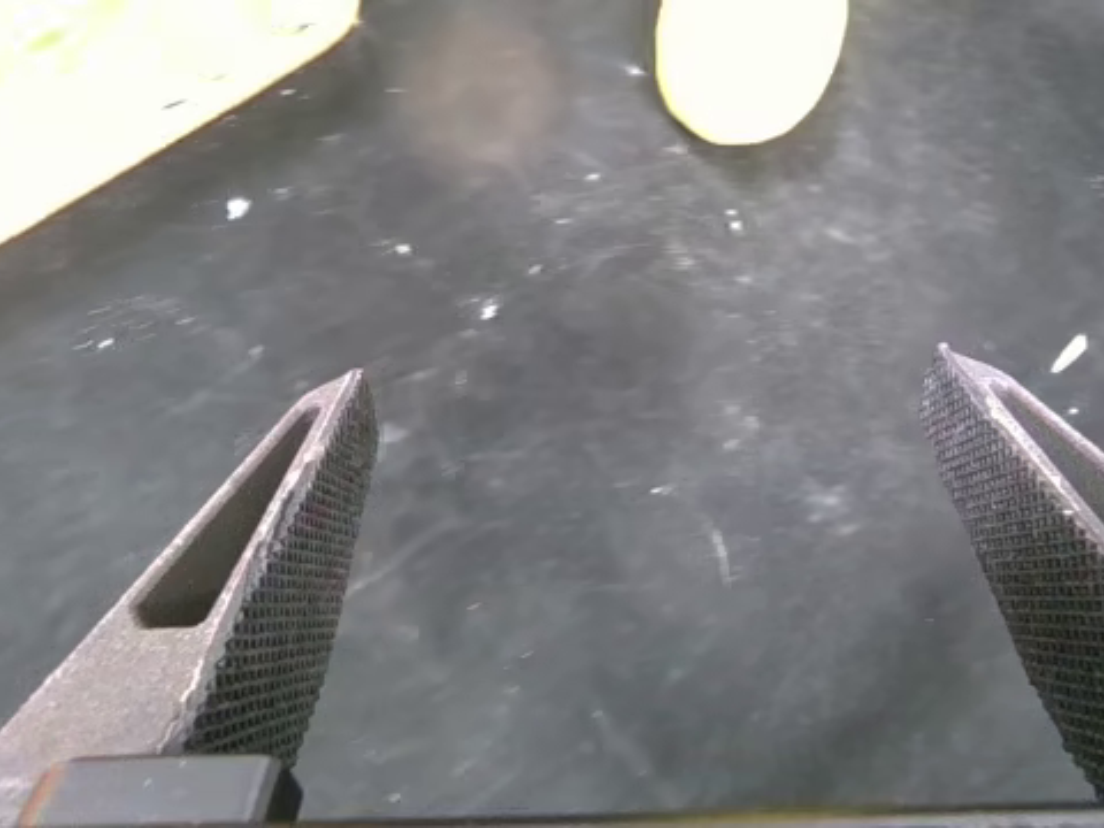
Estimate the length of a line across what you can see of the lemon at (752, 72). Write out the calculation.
Actual size ≈ 6.7 cm
Endpoints: (654, 72), (833, 72)
Size in pixels = 833 - 654 = 179 px
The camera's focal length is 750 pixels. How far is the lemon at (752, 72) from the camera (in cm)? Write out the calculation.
Depth = focal length * actual size / size in pixels = 750 * 6.7 / 179 = 28.1 cm
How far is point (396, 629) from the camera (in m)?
0.227
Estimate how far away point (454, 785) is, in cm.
21.9
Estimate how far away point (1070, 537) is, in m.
0.084
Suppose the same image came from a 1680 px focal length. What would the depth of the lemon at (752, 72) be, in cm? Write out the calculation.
Depth = focal length * actual size / size in pixels = 1680 * 6.7 / 179 = 62.9 cm
